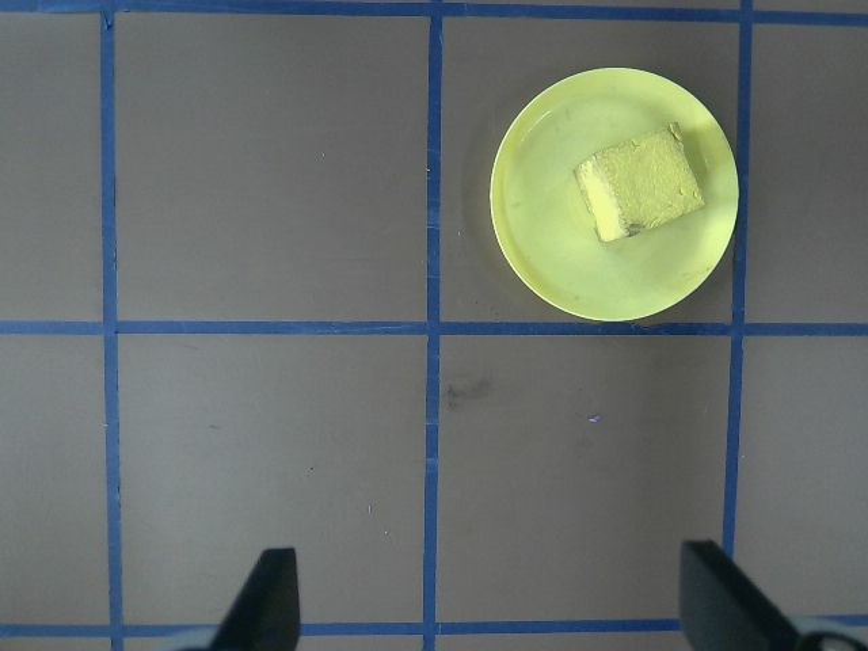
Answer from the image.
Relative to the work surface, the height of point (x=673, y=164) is 6 centimeters.
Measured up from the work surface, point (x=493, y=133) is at 0 centimeters.
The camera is 48 centimeters above the work surface.
